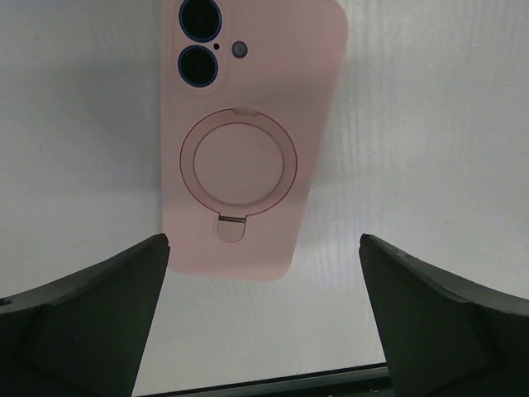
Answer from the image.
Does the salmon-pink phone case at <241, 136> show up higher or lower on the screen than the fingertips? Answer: Higher
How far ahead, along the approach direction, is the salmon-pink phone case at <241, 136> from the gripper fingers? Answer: 0.042 meters
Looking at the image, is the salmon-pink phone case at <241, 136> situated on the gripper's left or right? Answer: Left
